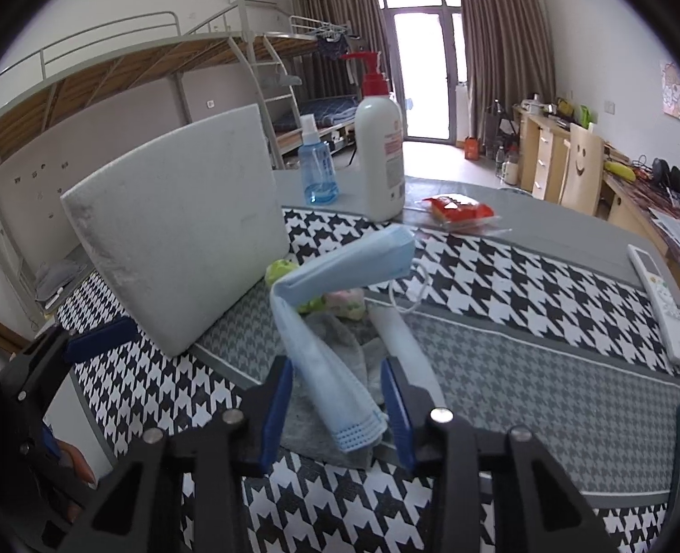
Between the pale blue face mask at pixel (308, 353) and the blue spray bottle at pixel (318, 165), which is at greater depth?
The blue spray bottle.
Tell me how far into the scene point (414, 139) sits, measured from the camera.
139.7 inches.
Which of the white pump bottle at pixel (381, 142) or point (229, 96) is the shorter distance from the camera?
The white pump bottle at pixel (381, 142).
Figure out whether point (371, 316) or the red snack packet at pixel (456, 208) is nearer the camera.
Point (371, 316).
Is point (112, 251) set back farther from the camera than point (235, 403)?
No.
How far away from the viewer does point (254, 153) sit?
8.5 inches.
